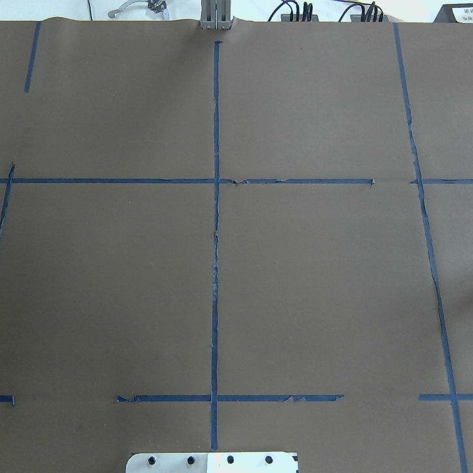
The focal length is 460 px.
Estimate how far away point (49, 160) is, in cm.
90.8
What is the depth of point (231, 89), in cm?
97.8
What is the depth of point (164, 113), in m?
0.948
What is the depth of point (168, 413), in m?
0.745
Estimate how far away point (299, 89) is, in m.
0.975
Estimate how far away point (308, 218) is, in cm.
86.9
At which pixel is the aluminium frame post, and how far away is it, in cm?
(215, 14), 99.1 cm
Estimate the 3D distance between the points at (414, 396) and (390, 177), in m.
0.406
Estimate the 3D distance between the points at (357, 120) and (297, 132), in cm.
12.8
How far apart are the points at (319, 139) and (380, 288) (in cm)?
32.1
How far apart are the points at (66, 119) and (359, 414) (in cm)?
78.3
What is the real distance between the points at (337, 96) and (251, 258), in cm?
40.7
